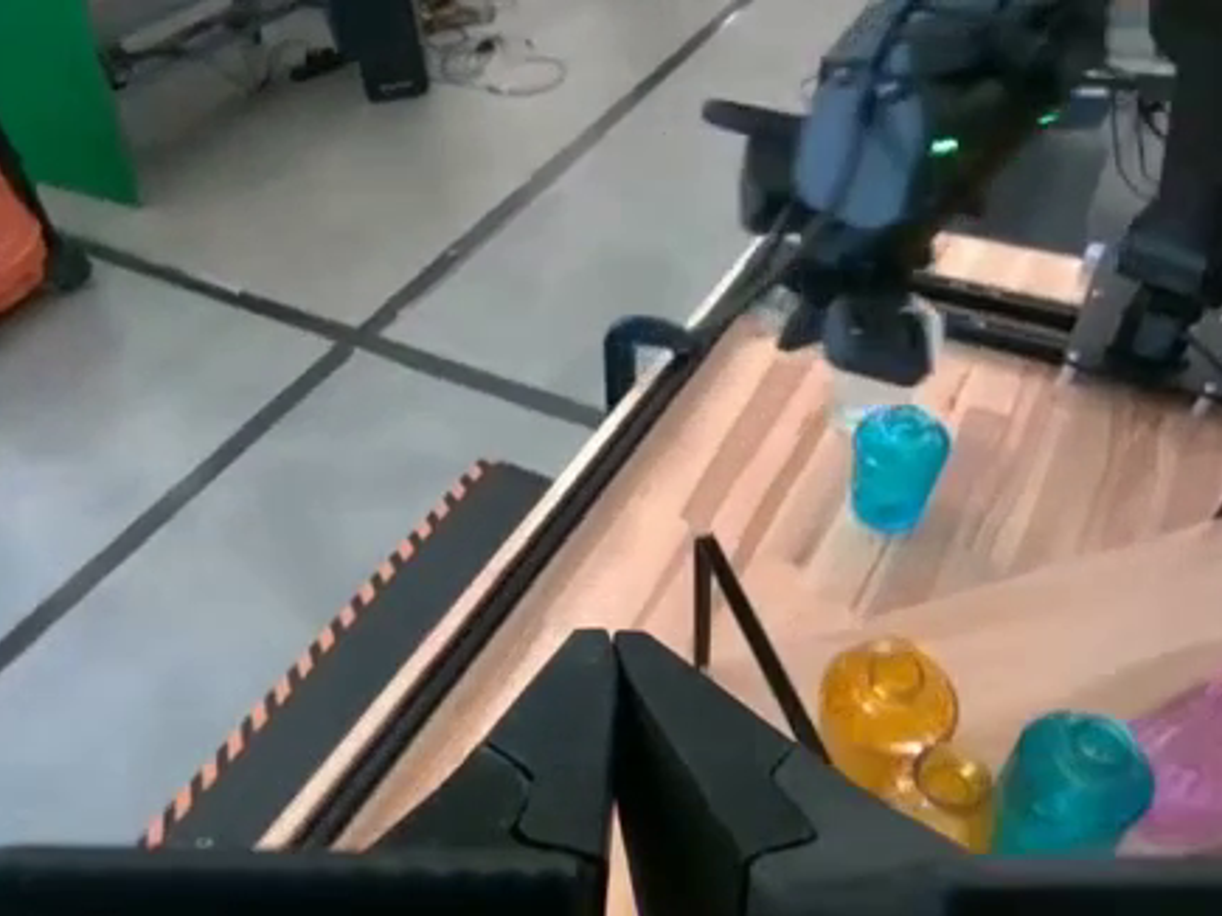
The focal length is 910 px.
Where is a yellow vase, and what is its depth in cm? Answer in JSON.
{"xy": [883, 692], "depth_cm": 48.1}
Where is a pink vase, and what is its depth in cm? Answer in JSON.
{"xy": [1209, 731], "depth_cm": 45.9}
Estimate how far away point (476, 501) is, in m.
1.999
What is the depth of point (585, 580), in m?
0.734
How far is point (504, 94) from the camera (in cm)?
348.7
